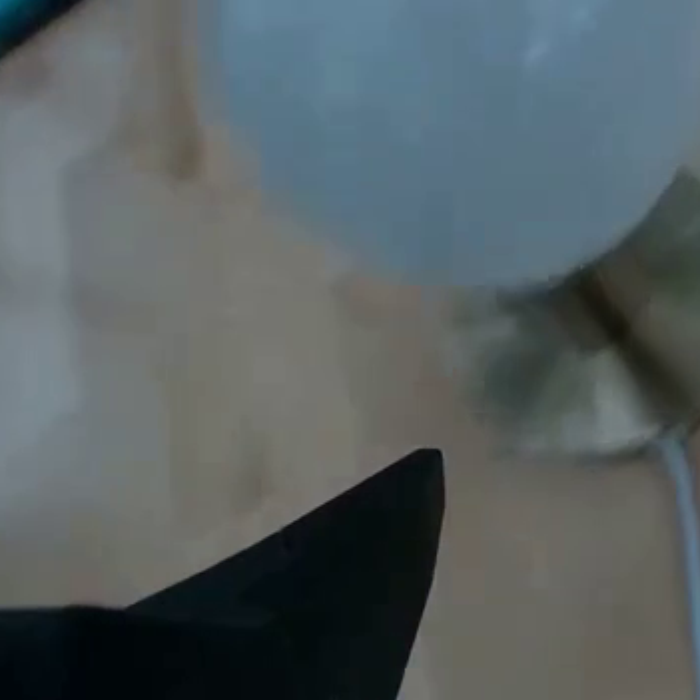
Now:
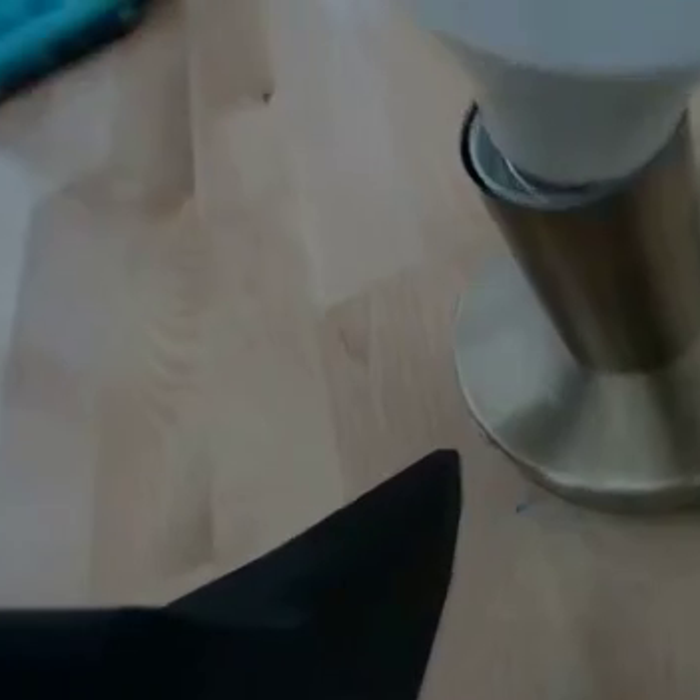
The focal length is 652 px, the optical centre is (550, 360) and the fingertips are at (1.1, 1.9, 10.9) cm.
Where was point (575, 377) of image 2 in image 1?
[546, 349]
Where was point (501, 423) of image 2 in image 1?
[484, 397]
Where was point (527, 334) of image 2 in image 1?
[504, 317]
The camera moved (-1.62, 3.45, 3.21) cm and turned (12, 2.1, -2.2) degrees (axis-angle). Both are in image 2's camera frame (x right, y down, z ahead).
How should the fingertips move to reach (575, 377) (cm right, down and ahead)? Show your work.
In image 1: (546, 349)
Lens distortion: small
Corrected for the turn = (546, 349) rotated by (-12, -2.1, 2.2) degrees = (519, 487)
Parallax in y = 487 - 377 = 110 px
Pixels from centre = 487 - 360 = 127 px
Depth = (focal length * move down - pixels from centre * move ahead) / parallax = (652 * 3.45 - 127 * 3.21) / 110 = (2249.4 - 407.67) / 110 = 1841.73 / 110 = 16.7 cm
Right of the camera = (x - centre x) * depth / focal length = (575 - 550) * 16.7 / 652 = 0.6 cm
Down from the camera = (y - centre y) * depth / focal length = (377 - 360) * 16.7 / 652 = 0.4 cm
From the fingertips = (right, down, depth) - fingertips = (0.6, 0.4, 16.7) - (1.1, 1.9, 10.9) = (-0.5, -1.5, 5.8) cm
Between the fingers? no
